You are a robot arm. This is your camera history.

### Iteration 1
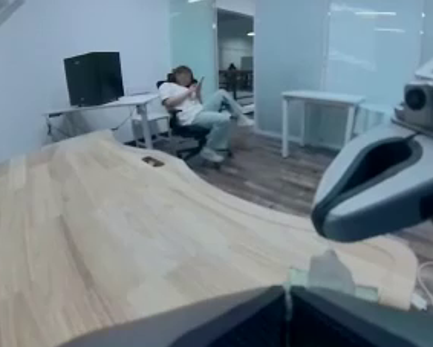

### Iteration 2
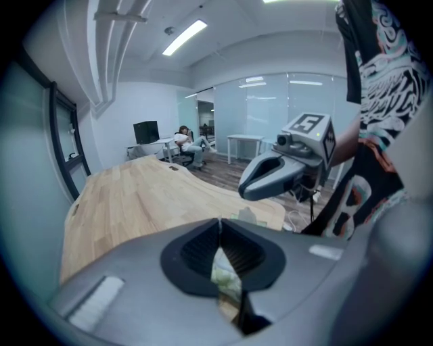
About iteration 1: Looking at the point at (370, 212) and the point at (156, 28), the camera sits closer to the point at (370, 212).
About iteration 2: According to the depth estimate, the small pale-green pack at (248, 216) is 0.19 m from the camera.
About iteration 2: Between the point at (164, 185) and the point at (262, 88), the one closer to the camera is the point at (164, 185).
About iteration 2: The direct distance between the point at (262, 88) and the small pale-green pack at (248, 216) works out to 3.07 m.
